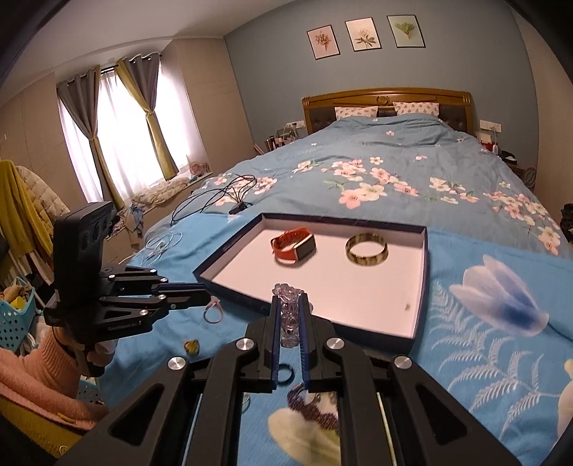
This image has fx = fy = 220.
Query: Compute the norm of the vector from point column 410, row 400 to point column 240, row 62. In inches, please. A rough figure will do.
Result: 130 in
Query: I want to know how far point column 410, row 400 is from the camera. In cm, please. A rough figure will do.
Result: 5 cm
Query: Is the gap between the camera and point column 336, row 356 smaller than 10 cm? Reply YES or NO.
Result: YES
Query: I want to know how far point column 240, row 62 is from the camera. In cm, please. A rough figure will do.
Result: 210 cm
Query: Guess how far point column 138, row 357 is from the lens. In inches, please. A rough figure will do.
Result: 9 in
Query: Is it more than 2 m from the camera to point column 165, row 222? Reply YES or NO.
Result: NO
